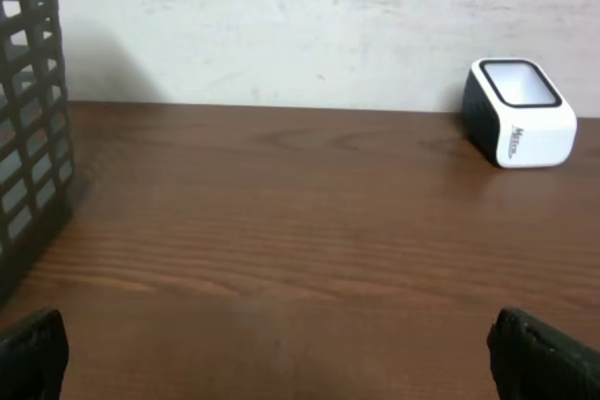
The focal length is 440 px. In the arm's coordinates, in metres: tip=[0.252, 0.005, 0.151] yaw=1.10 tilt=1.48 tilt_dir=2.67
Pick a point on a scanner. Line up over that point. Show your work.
Scanner: pixel (520, 111)
Going straight down, the gripper lands: below the picture
Error right in the picture ~ 0.258 m
Error up in the picture ~ 0.358 m
Picture right, in the arm's axes = (cos(yaw), sin(yaw)) = (cos(1.10), sin(1.10)) = (0.454, 0.891)
Picture up, in the arm's axes = (-sin(yaw), cos(yaw)) = (-0.891, 0.454)
Move = error right * picture right + error up * picture up = 0.258 * (0.454, 0.891) + 0.358 * (-0.891, 0.454) = (-0.202, 0.392) m
New position = tip + move = (0.252, 0.005) + (-0.202, 0.392) = (0.050, 0.397) m
Distance to move = sqrt((-0.202)**2 + 0.392**2) = 0.441 m
Lined up before moving (within 0.02 m)? 0.441 >= 0.02, so no
